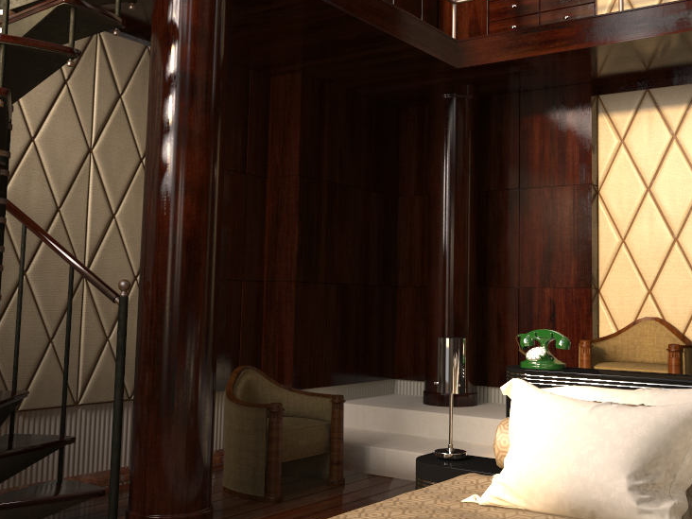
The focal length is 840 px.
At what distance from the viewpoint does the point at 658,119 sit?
4.73 meters

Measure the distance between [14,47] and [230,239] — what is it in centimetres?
216

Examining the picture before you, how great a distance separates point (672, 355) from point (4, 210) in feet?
10.2

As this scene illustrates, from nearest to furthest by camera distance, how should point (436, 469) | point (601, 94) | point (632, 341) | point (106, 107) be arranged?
1. point (436, 469)
2. point (106, 107)
3. point (632, 341)
4. point (601, 94)

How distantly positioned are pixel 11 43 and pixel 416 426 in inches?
119

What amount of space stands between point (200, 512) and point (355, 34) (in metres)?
2.35

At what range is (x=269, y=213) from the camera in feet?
16.1

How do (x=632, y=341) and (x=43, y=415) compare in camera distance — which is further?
(x=632, y=341)

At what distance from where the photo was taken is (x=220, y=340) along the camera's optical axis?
4.63 m

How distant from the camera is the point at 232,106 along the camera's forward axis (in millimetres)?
4707

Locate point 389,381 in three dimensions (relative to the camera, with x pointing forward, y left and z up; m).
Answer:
(5.56, -0.28, -0.80)

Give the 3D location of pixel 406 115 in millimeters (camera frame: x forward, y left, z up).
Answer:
(5648, -408, 976)

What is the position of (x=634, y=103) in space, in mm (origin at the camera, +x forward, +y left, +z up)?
(4811, -1689, 911)

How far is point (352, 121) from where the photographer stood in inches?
206

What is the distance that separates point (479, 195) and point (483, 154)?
26cm

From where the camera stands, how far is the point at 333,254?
16.6 feet

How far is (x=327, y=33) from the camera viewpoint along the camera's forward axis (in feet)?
13.6

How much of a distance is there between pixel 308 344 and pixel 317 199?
84 cm

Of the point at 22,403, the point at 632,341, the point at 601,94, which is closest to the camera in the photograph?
the point at 22,403

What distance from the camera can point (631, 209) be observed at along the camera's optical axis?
15.7 ft

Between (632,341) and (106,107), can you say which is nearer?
(106,107)

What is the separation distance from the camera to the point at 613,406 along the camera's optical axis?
1.96 m

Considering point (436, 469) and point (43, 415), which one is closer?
point (436, 469)
